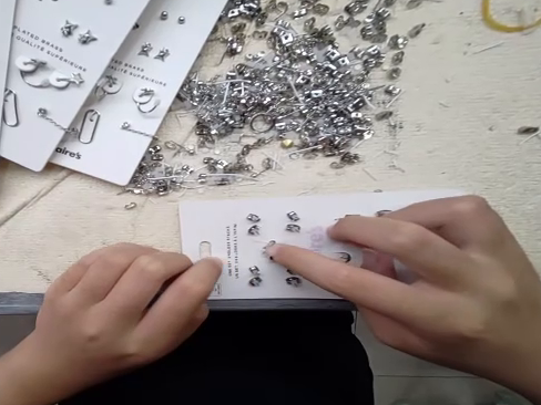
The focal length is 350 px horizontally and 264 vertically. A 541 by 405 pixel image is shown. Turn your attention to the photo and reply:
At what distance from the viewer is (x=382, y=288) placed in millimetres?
151

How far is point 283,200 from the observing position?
0.616 feet

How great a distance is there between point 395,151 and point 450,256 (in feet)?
0.243

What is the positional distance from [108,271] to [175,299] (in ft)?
0.105

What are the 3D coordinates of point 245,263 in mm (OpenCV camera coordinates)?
(-14, 43, 188)

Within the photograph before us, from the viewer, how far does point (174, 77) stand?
153 millimetres

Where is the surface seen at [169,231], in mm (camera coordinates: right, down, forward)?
(-52, 20, 177)

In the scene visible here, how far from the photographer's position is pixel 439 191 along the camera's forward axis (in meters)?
0.206

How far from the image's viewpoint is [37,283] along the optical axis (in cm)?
16.1

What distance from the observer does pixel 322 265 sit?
0.520ft

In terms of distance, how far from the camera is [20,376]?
5.84 inches

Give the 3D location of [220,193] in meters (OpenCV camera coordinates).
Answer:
(-0.026, -0.006, 0.179)

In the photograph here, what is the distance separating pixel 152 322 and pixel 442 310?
10.8 centimetres

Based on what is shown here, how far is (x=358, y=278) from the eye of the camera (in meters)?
0.152

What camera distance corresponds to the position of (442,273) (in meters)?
0.150

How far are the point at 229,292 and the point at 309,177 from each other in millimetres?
89
